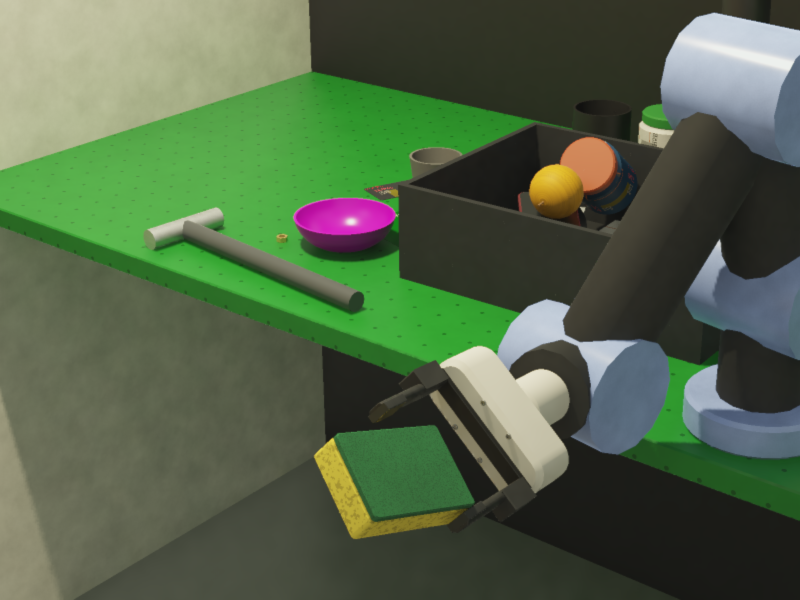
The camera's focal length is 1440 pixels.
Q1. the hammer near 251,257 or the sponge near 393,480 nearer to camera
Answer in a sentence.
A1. The sponge is nearer.

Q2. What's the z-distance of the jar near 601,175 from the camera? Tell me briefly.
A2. Estimated at 1.73 metres.

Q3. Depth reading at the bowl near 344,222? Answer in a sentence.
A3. I'd estimate 1.89 metres.

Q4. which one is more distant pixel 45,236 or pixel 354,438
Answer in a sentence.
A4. Pixel 45,236 sits farther back.

